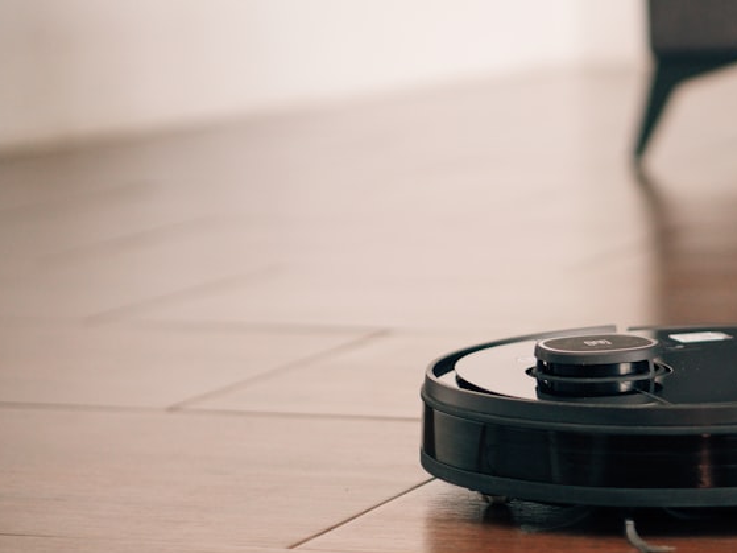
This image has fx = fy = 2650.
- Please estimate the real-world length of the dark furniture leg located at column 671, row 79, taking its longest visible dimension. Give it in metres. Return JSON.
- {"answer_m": 0.18}
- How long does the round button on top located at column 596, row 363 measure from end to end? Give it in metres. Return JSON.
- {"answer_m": 0.07}
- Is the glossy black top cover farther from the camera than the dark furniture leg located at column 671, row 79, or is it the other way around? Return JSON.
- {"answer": "dark furniture leg"}
